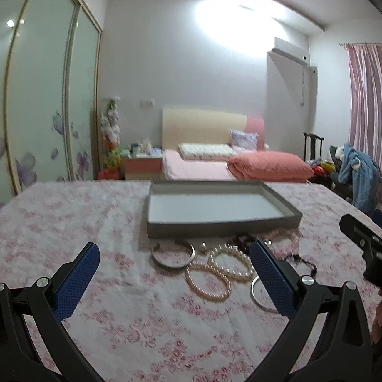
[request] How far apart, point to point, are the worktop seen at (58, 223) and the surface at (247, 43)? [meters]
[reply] 3.06 meters
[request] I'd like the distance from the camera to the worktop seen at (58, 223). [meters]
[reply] 0.29 meters
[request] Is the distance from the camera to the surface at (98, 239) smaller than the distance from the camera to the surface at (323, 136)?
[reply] Yep
